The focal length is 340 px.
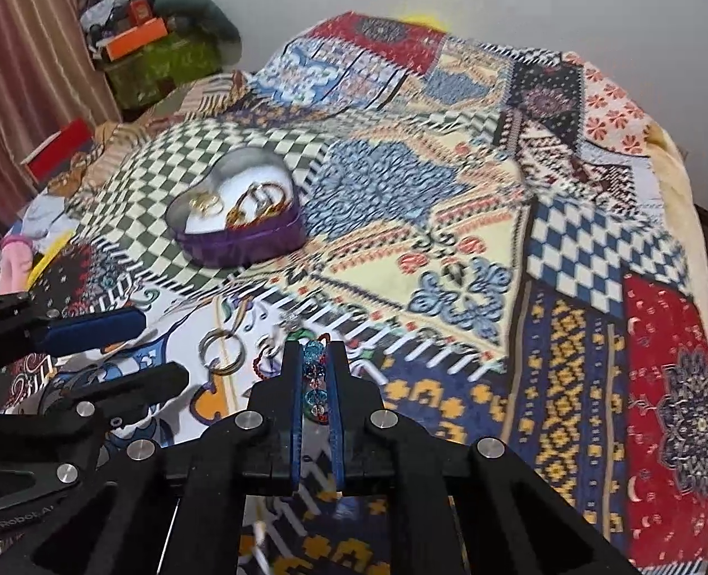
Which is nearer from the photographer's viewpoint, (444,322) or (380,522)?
(380,522)

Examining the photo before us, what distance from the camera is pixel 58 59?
91.2 cm

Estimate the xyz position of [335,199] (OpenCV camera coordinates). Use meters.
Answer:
(-0.014, -0.066, 0.253)

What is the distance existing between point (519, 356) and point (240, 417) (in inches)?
5.38

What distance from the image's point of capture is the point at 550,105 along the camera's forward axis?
17.99 inches

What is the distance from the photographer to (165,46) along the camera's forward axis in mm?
1066

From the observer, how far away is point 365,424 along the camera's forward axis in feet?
0.270

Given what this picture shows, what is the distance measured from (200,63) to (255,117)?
1.403 metres

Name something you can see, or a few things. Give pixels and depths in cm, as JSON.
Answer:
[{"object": "tin", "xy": [241, 228], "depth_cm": 20.0}]

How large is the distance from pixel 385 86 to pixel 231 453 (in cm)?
54.2

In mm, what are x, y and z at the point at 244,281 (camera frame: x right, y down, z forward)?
(-64, -3, 195)

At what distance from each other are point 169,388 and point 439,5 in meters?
1.419

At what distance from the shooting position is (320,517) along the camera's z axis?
105mm

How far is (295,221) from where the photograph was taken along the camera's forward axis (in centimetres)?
21.3

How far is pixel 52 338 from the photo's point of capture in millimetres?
107

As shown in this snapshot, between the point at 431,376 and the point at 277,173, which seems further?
the point at 277,173

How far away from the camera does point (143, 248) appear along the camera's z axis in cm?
23.7

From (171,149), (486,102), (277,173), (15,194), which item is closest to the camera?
(277,173)
